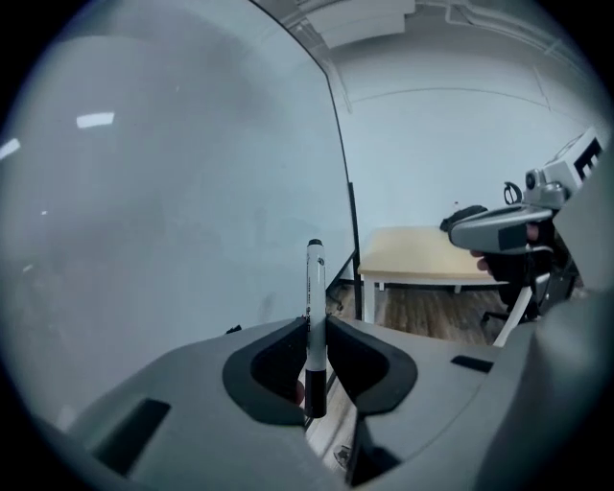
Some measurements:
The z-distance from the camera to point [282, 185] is 9.8 inches.
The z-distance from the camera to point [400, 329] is 41.6 inches.
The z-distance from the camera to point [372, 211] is 55.5 inches.
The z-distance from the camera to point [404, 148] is 42.5 inches.
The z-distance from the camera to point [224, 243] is 6.4 inches.
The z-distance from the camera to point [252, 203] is 7.7 inches.
